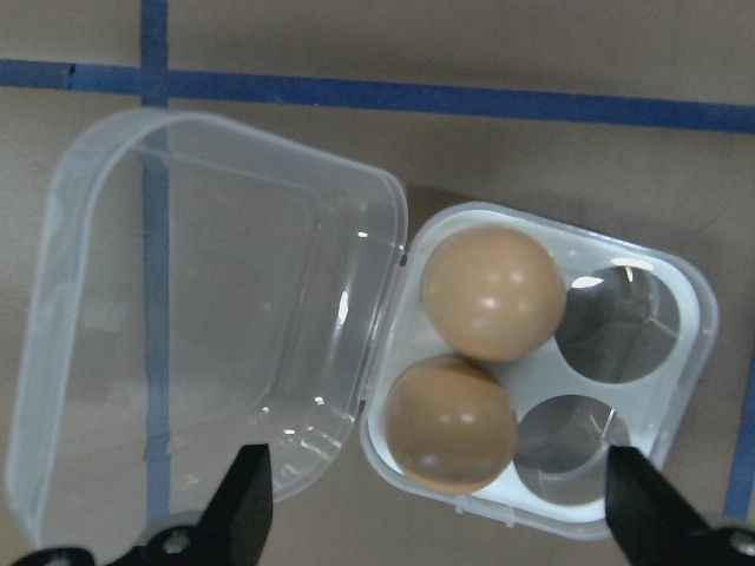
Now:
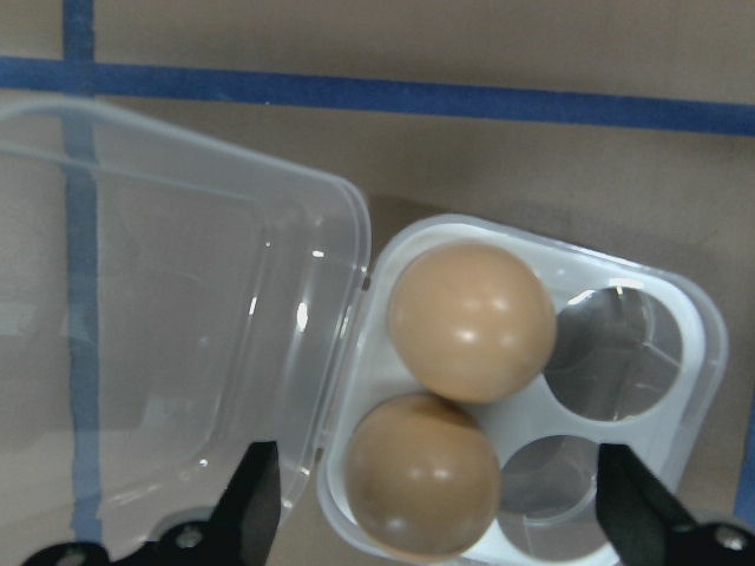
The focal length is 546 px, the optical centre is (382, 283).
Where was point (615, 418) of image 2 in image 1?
[621, 381]
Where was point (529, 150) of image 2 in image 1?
[546, 145]
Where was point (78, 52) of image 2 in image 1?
[154, 60]
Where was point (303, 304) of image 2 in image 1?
[350, 278]
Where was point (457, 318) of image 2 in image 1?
[480, 290]
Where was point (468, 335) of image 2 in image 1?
[490, 303]
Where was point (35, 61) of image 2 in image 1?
[118, 68]
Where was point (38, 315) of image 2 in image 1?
[119, 287]
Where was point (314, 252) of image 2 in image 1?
[359, 233]
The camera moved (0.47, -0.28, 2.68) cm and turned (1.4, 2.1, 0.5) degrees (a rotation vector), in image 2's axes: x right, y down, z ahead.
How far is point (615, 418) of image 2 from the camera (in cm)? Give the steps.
Same point in image 1: (621, 381)
Lens distortion: small
With the camera's turn undone = (621, 381) rotated by (-1.4, -2.1, -0.5) degrees = (599, 391)
Parallax in y = 391 - 418 = -27 px
Pixels from centre = 391 - 283 = 108 px
Depth = (focal length * move down - pixels from centre * move ahead) / parallax = (546 * (-0.28) - 108 * 2.68) / (-27) = (-152.88 - 289.44) / (-27) = -442.32 / (-27) = 16.4 cm
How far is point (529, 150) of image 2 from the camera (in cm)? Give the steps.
Same point in image 1: (546, 145)
Lens distortion: small
With the camera's turn undone = (546, 145) rotated by (-1.4, -2.1, -0.5) degrees = (522, 159)
Parallax in y = 159 - 150 = 9 px, too small to triangulate
Depth by eye ~ 18.0 cm
